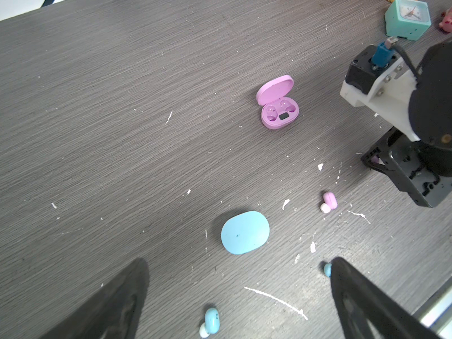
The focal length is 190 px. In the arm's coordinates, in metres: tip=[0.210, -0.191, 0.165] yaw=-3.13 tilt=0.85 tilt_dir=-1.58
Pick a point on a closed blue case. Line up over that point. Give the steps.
Closed blue case: at (245, 232)
Spot straight below the gripper: (232, 255)
Offset right in the picture ≈ 0.015 m
Offset up in the picture ≈ 0.024 m
Picture right, in the arm's axes = (cos(yaw), sin(yaw)) = (cos(-3.13), sin(-3.13)) = (-1.000, -0.012)
Picture up, in the arm's axes = (-sin(yaw), cos(yaw)) = (0.012, -1.000)
Move = offset right × picture right + offset up × picture up = 0.015 × (-1.000, -0.012) + 0.024 × (0.012, -1.000) = (-0.015, -0.024) m
New position = tip + move = (0.210, -0.191) + (-0.015, -0.024) = (0.195, -0.215) m
Distance to move = √((-0.015)² + (-0.024)²) = 0.028 m
Lined up already (within 0.02 m)? 0.028 ≥ 0.02, so no
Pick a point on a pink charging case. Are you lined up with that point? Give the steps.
Pink charging case: at (278, 112)
Spot straight below the gripper: (232, 255)
Offset right in the picture ≈ 0.068 m
Offset up in the picture ≈ 0.182 m
Picture right, in the arm's axes = (cos(yaw), sin(yaw)) = (cos(-3.13), sin(-3.13)) = (-1.000, -0.012)
Picture up, in the arm's axes = (-sin(yaw), cos(yaw)) = (0.012, -1.000)
Move = offset right × picture right + offset up × picture up = 0.068 × (-1.000, -0.012) + 0.182 × (0.012, -1.000) = (-0.066, -0.183) m
New position = tip + move = (0.210, -0.191) + (-0.066, -0.183) = (0.144, -0.374) m
Distance to move = √((-0.066)² + (-0.183)²) = 0.195 m
Lined up (within 0.02 m)? 0.195 ≥ 0.02, so no
